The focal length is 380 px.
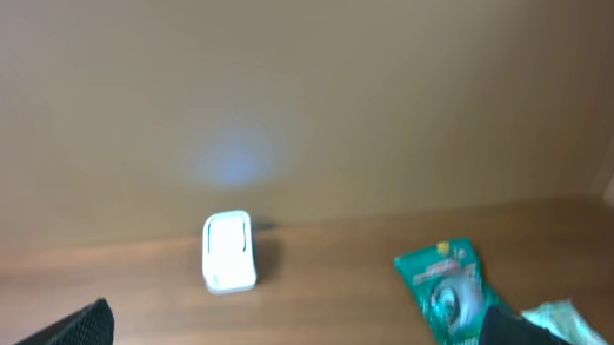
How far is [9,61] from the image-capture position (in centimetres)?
58.9

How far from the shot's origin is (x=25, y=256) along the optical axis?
84.2cm

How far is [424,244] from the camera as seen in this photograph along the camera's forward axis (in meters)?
0.727

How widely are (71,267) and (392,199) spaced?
0.694m

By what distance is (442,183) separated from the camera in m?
0.758

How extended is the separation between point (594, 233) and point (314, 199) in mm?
515

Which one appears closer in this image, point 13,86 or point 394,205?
point 13,86

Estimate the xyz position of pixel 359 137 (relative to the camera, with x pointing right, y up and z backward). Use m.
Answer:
(0.094, 0.063, -0.692)

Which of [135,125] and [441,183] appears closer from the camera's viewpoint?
[135,125]

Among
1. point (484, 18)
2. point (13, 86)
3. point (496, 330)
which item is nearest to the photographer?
point (496, 330)

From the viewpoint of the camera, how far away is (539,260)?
665 millimetres

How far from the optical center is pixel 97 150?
69.3 cm

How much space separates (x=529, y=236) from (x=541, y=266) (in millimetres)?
73

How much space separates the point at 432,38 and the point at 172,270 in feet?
2.071

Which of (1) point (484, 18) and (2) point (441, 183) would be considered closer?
(1) point (484, 18)

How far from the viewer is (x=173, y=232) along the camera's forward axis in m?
0.822

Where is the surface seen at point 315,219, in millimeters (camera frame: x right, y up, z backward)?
(18, -100, -811)

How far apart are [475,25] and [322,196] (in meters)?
0.397

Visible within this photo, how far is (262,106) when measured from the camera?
25.60 inches

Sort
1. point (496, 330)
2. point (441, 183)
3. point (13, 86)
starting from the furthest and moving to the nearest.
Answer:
1. point (441, 183)
2. point (13, 86)
3. point (496, 330)

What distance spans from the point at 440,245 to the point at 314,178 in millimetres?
262

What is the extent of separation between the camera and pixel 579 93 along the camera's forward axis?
64.8 centimetres

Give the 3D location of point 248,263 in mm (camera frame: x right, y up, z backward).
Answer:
(-103, -160, -669)
